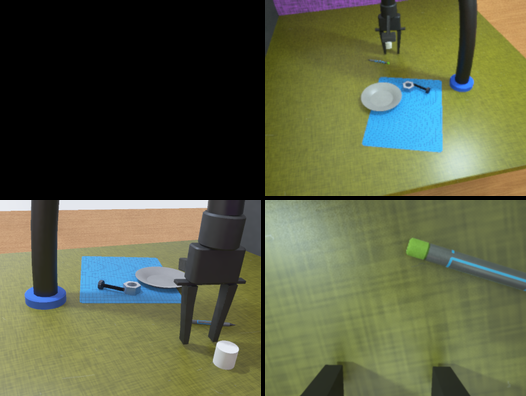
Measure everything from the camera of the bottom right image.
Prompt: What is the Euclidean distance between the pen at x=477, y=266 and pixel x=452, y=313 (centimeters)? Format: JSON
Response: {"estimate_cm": 2.8}

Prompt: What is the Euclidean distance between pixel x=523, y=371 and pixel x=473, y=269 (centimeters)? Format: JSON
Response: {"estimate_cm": 7.0}

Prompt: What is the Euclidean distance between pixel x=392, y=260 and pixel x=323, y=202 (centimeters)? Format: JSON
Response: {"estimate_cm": 4.5}

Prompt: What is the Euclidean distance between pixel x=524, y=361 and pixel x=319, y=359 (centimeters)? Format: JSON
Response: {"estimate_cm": 12.0}

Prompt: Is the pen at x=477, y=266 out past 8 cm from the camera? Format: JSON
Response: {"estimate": true}

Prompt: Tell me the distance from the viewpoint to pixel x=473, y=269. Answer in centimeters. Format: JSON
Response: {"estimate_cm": 10.8}

